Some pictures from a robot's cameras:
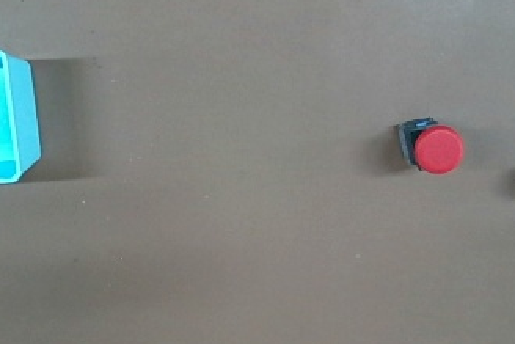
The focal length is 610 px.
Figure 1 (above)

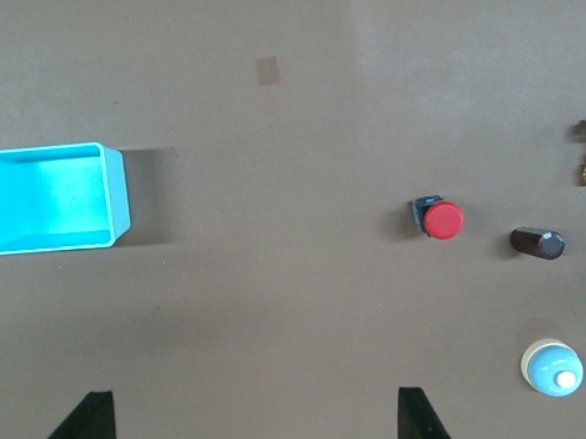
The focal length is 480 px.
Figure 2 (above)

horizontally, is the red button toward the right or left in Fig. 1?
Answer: Right
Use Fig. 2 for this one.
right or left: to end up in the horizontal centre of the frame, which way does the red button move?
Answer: Left
